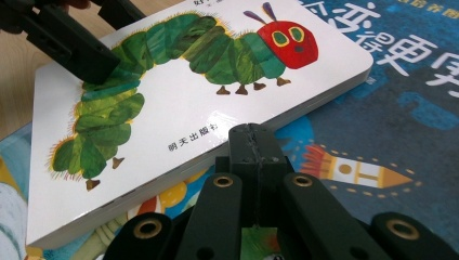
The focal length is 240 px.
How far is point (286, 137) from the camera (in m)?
0.114
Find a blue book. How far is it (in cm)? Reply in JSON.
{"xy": [410, 69], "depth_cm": 11.9}
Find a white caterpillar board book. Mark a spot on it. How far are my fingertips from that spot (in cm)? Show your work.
Where the fingertips would meet: pixel (247, 147), depth ≈ 11.2 cm
White caterpillar board book: pixel (188, 98), depth ≈ 11.0 cm
Ahead = object depth - fingertip depth = 11.0 - 11.2 = -0.2 cm
Right of the fingertips ≈ -2.8 cm
Down from the fingertips ≈ -2.3 cm
Straight-line distance = √(ahead² + right² + down²) = √((-0.2)² + (-2.8)² + (-2.3)²) = 3.6 cm
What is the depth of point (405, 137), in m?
0.102
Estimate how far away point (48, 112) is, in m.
0.127
